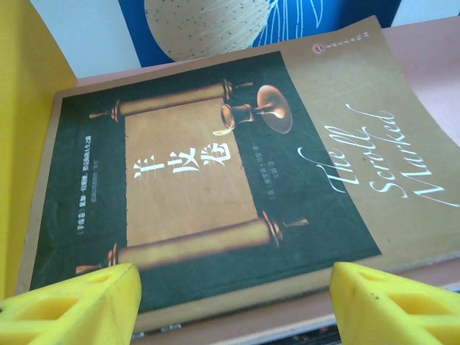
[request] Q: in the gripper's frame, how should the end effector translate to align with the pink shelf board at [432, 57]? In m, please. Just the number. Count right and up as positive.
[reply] 0.147, 0.058
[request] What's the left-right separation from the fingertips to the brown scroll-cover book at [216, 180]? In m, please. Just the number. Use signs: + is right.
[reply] -0.009
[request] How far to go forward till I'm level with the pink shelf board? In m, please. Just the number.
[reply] 0.155
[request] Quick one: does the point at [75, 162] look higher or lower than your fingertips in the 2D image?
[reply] higher
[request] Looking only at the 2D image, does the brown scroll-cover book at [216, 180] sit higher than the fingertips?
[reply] yes
